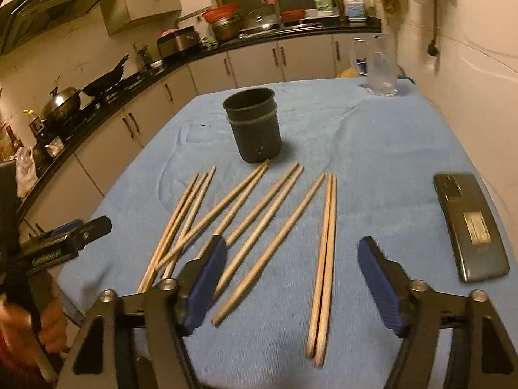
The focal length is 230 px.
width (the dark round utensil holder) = 70mm.
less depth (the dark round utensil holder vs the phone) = The phone.
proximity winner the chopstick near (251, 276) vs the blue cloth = The chopstick.
